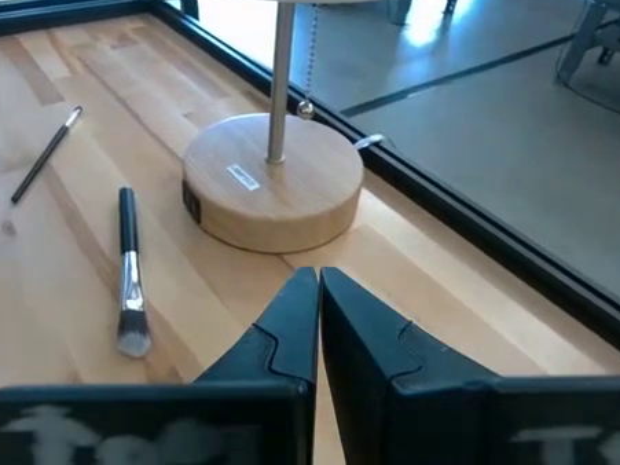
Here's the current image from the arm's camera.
A caption banner slides in from one edge of the photo. From which edge, bottom or top, must it come to cover the silver ferrule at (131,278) before the black handle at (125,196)?
Answer: bottom
Scanning the photo from top to bottom, do you reach the black handle before the silver ferrule?
Answer: yes
